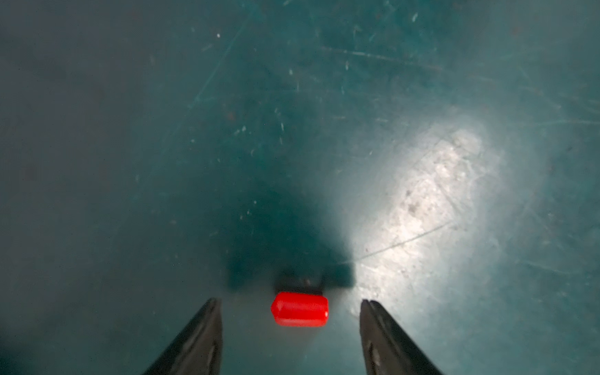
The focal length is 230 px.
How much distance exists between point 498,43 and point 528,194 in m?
0.058

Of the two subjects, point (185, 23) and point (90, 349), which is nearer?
point (185, 23)

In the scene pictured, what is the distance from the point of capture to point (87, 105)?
8.2cm

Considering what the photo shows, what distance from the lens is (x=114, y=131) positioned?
0.084 meters

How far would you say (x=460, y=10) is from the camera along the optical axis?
0.082 m

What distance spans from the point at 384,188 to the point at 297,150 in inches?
1.49

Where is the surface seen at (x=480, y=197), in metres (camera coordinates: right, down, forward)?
(0.074, 0.004, 0.097)

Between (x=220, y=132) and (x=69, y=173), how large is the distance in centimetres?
6.0

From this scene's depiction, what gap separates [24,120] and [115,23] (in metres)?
0.048

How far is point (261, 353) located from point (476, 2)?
0.514 feet

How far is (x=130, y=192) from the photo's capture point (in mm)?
89

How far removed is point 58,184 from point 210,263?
64 millimetres

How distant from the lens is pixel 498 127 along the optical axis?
0.091 m

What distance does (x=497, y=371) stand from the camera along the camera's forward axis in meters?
0.117

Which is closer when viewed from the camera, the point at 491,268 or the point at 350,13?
the point at 350,13

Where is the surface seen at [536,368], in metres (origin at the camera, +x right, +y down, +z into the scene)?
(0.115, 0.083, 0.118)

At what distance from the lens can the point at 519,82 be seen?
0.088 metres

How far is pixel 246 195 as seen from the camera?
0.300 ft

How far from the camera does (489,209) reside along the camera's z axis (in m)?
0.098

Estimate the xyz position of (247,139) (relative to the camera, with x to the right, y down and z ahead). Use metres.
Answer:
(-0.020, -0.017, 0.087)
